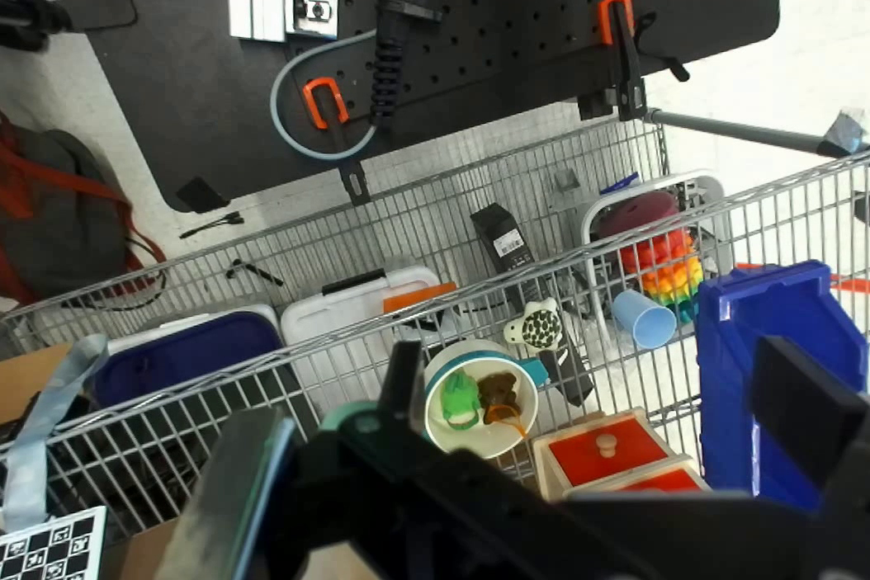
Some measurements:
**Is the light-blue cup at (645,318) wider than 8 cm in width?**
No

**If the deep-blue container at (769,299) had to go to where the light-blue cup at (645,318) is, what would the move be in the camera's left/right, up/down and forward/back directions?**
Left by 15.7 cm; down by 2.1 cm; back by 3.5 cm

